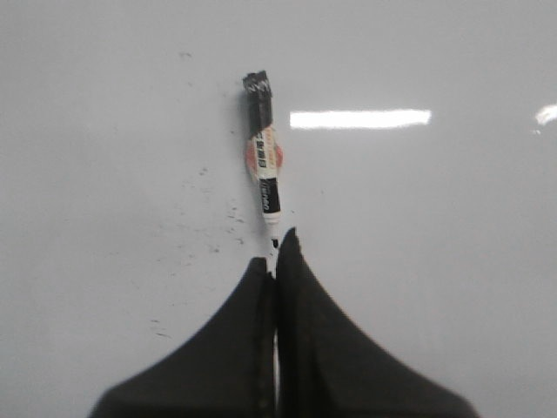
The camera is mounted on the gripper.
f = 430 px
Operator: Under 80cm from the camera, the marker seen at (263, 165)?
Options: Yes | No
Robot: Yes
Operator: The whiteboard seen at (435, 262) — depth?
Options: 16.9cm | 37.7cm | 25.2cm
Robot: 37.7cm
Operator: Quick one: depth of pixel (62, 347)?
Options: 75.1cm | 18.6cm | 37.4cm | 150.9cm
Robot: 37.4cm
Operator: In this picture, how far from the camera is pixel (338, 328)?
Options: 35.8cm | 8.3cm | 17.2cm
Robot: 8.3cm
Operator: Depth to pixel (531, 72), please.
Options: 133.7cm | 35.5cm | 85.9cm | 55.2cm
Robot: 35.5cm
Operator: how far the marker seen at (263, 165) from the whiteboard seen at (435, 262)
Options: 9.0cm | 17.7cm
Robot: 17.7cm
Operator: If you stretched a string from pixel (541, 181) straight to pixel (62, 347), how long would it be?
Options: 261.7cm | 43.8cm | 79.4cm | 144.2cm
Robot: 43.8cm
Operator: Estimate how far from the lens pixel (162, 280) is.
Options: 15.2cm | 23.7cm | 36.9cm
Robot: 36.9cm
